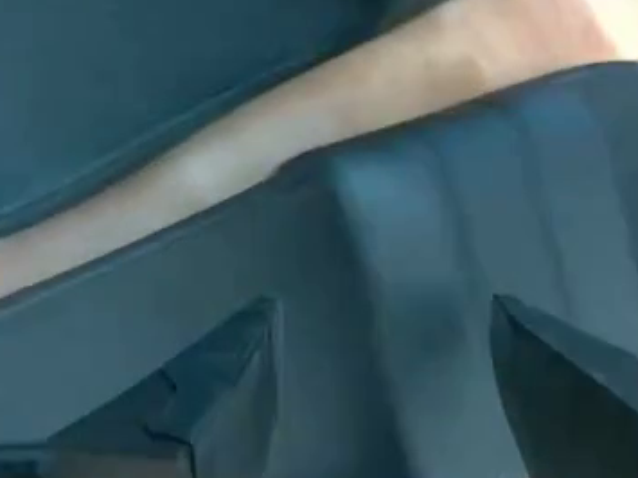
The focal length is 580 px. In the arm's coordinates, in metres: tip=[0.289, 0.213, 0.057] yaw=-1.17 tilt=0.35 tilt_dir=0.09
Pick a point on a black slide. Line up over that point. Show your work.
Black slide: pixel (434, 205)
Spot straight below the gripper: (380, 299)
Error right in the image: about 0.013 m
Error up in the image: about 0.022 m
Image right, in the arm's axes = (cos(yaw), sin(yaw)) = (cos(-1.17), sin(-1.17)) = (0.390, -0.921)
Image up, in the arm's axes = (-sin(yaw), cos(yaw)) = (0.921, 0.390)
Move = error right * image right + error up * image up = 0.013 * (0.390, -0.921) + 0.022 * (0.921, 0.390) = (0.025, -0.003) m
Goal = tip + move = (0.289, 0.213) + (0.025, -0.003) = (0.314, 0.210) m
Length of the move = sqrt(0.025^2 + (-0.003)^2) = 0.025 m
Lined up before moving (within 0.02 m)? 0.025 >= 0.02, so no
